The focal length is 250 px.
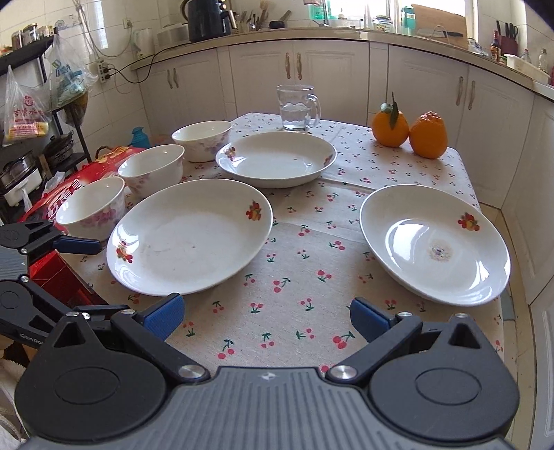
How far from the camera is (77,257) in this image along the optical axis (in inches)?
10.77

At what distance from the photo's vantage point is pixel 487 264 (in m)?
0.198

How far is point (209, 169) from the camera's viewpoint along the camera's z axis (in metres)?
0.417

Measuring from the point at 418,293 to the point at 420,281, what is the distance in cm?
3.2

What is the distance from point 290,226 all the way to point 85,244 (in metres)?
0.230

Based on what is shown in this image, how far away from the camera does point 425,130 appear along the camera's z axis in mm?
382

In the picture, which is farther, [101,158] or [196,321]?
[101,158]

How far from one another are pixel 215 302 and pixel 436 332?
0.183m

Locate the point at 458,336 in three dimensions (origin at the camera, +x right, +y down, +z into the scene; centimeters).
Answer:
(6.9, 3.6, 6.9)

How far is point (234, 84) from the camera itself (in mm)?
1261

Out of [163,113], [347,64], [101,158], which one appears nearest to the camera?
[101,158]

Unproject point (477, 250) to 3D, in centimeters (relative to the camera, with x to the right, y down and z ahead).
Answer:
(23.9, 1.4, 22.2)

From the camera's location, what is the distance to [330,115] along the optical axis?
116.3 centimetres

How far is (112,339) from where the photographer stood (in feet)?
0.253

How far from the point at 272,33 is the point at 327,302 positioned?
1276 mm

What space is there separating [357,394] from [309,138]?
1.388 feet

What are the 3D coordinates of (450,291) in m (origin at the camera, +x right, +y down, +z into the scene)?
(0.171, 0.050, 0.193)

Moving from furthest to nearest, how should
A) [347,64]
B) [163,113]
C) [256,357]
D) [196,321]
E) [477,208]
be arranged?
[163,113]
[347,64]
[477,208]
[196,321]
[256,357]

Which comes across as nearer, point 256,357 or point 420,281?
point 256,357

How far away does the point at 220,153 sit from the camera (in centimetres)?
38.0

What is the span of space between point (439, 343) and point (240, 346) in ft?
0.505

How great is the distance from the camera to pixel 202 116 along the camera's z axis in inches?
59.36
